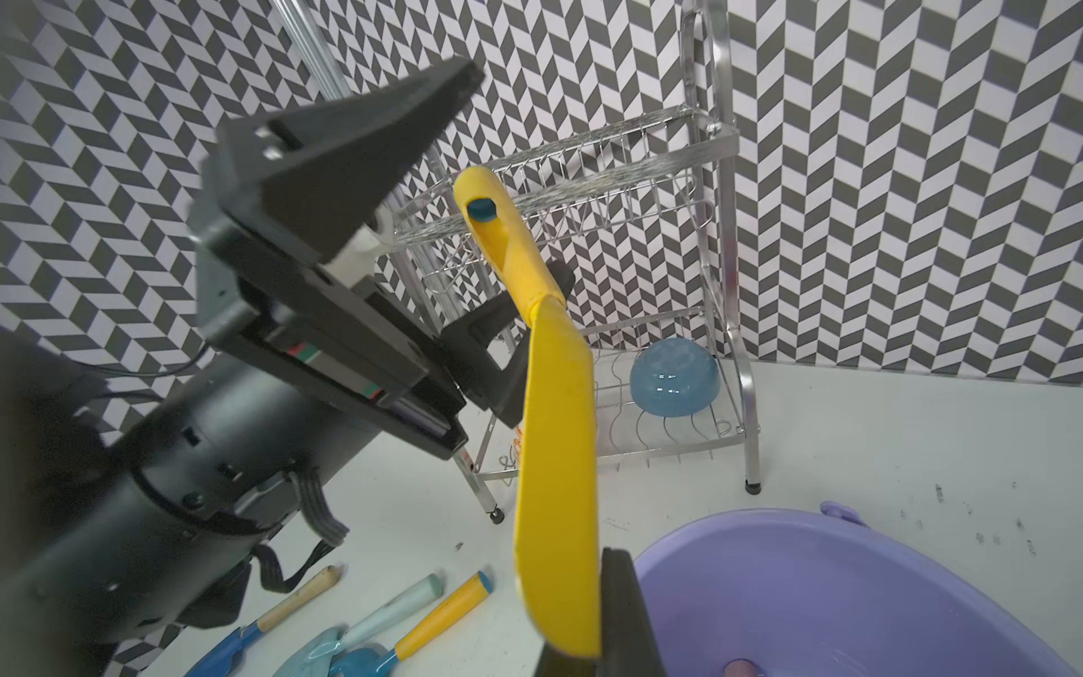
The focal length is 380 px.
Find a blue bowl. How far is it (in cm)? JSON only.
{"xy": [674, 374], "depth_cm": 44.6}
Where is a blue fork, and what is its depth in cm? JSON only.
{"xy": [446, 610], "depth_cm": 38.1}
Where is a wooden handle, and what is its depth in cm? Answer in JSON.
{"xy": [287, 603], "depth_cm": 44.1}
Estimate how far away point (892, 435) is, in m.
0.416
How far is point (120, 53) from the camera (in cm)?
43.9
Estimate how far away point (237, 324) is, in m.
0.091
